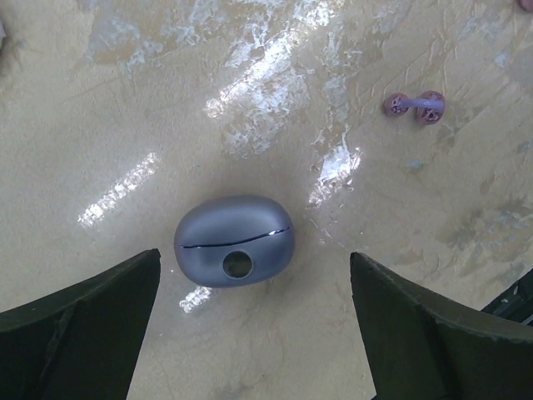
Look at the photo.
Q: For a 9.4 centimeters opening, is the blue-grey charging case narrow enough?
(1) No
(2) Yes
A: 2
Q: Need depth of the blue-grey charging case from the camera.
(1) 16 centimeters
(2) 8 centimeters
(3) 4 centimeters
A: 1
